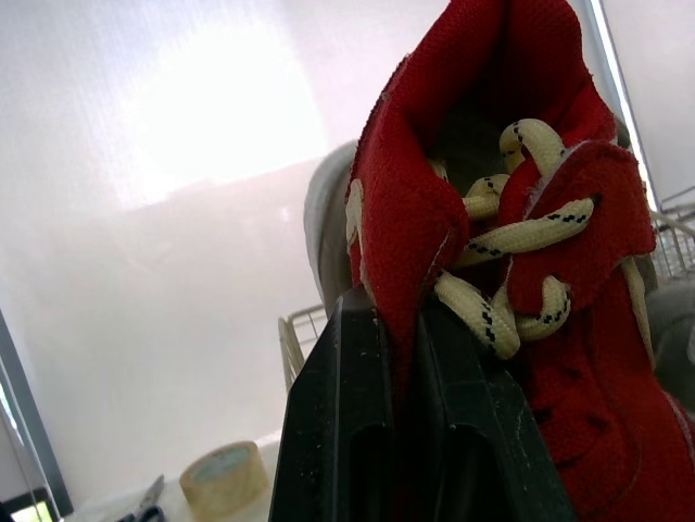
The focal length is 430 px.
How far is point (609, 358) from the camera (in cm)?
8.5
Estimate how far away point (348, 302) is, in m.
0.078
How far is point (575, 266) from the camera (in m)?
0.080
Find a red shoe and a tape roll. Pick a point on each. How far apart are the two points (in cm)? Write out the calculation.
Red shoe: pixel (556, 250), depth ≈ 8.0 cm
Tape roll: pixel (225, 479), depth ≈ 51.3 cm
Gap in the image plane ≈ 32.8 cm
Depth gap = 51.3 - 8.0 = 43.3 cm
Distance = sqrt(gap in the image plane^2 + depth gap^2) = sqrt(32.8^2 + 43.3^2) = 54.3 cm
